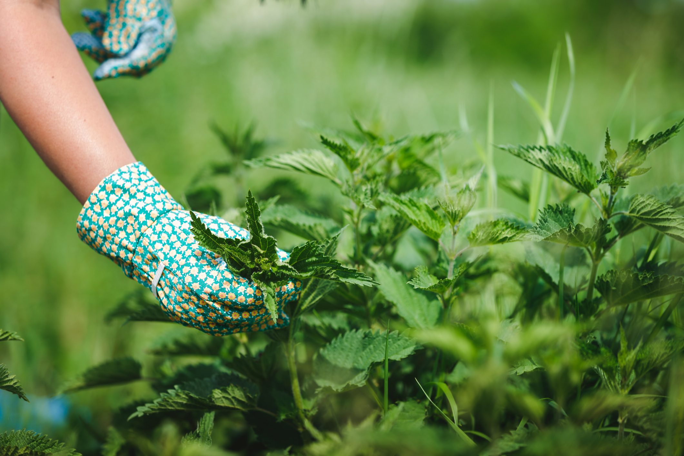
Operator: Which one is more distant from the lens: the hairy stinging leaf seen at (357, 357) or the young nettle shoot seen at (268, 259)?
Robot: hairy stinging leaf
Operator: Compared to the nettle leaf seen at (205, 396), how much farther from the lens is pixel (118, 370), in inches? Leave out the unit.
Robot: 3.3
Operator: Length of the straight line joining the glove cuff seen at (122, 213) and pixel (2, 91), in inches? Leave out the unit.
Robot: 5.7
